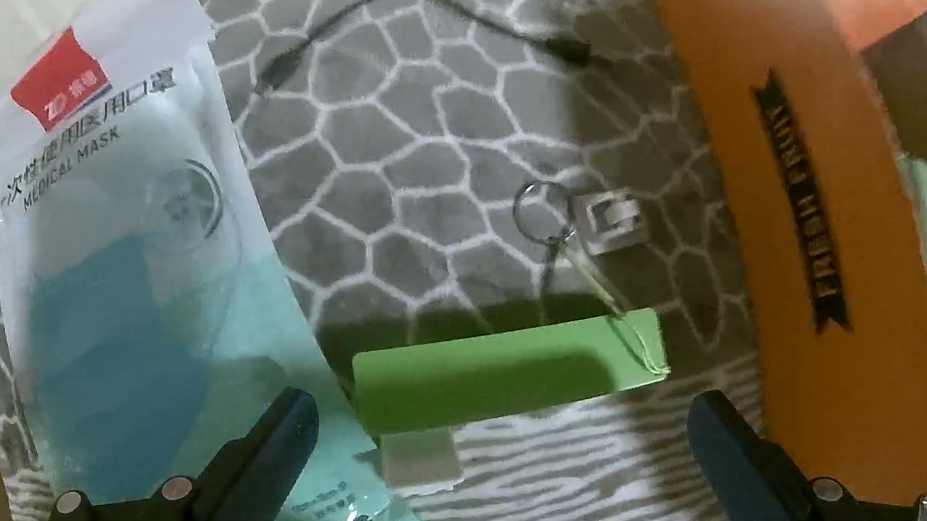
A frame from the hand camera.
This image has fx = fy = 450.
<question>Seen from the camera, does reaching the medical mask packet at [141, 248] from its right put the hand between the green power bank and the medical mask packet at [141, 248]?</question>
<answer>yes</answer>
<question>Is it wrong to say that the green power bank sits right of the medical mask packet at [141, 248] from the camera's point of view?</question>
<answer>no</answer>
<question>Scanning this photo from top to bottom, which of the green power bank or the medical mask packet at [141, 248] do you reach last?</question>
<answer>the green power bank</answer>
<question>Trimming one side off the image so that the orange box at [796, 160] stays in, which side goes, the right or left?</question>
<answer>left</answer>
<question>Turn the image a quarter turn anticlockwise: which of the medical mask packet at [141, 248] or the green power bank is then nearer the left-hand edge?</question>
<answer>the medical mask packet</answer>
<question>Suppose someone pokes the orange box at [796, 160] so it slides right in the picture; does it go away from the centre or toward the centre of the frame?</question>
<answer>away from the centre</answer>
